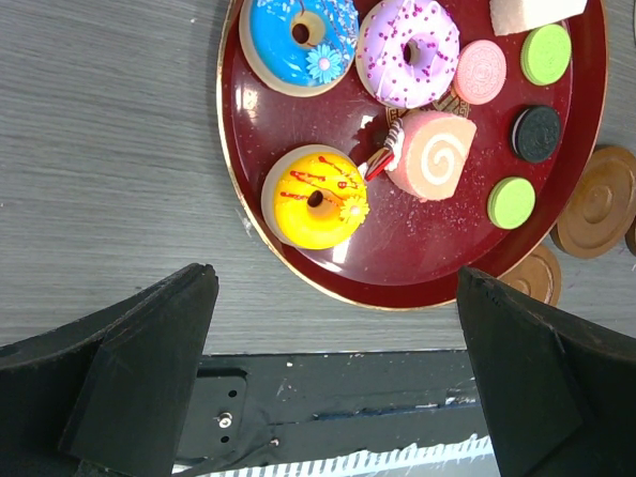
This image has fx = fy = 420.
<question>Suppose a robot must pull the green macaron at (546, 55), not push it, so it lines up with the image centre. Which side of the green macaron should the gripper hold, right or left?</question>
<answer>left</answer>
<question>Suppose the lens faces south horizontally: is the green macaron more to the east or west of the image centre?</question>
<answer>west</answer>
<question>If pixels are streamed from the bottom row upward, does the yellow donut arrive after the green macaron?</question>
<answer>no</answer>
